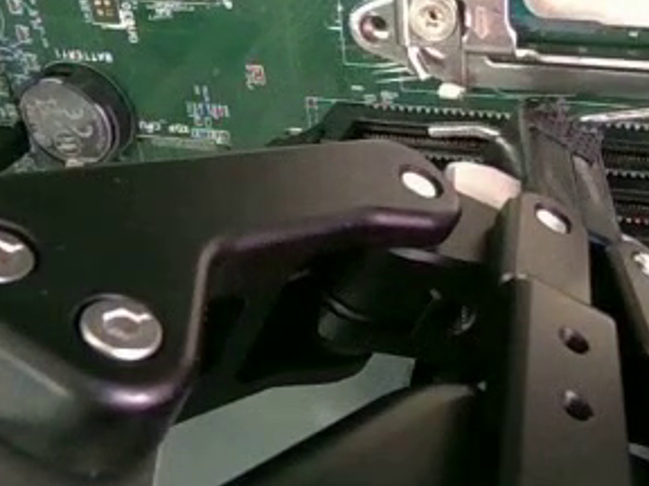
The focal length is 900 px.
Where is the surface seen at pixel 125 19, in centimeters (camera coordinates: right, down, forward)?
(-3.8, -4.4, 18.0)

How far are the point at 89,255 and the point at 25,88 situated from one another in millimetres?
119

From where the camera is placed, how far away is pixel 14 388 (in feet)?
0.24

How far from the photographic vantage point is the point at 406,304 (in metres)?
0.12

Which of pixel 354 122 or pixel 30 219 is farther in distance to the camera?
pixel 354 122

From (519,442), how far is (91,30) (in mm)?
138

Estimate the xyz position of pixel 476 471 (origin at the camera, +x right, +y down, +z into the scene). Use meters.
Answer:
(0.014, 0.021, 0.080)

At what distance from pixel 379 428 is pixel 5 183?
0.136 ft

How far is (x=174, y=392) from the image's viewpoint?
76 mm

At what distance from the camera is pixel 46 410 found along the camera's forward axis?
7.3 cm

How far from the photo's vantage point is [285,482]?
0.244 feet

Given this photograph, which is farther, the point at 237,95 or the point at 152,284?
the point at 237,95

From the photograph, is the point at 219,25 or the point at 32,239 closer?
the point at 32,239

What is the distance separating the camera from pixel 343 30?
0.16m

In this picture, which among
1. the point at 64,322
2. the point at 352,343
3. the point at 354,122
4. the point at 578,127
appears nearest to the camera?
the point at 64,322

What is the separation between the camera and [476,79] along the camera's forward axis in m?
0.16

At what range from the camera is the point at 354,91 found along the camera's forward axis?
0.17 meters

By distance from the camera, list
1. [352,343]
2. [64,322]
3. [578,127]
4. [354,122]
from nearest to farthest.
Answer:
[64,322]
[352,343]
[578,127]
[354,122]

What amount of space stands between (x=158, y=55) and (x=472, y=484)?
0.13 m

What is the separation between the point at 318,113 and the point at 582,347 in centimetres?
9.4

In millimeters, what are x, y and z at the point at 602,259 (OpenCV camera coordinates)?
(39, 2, 122)

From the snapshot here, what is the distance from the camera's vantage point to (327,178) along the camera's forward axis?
10.8 cm
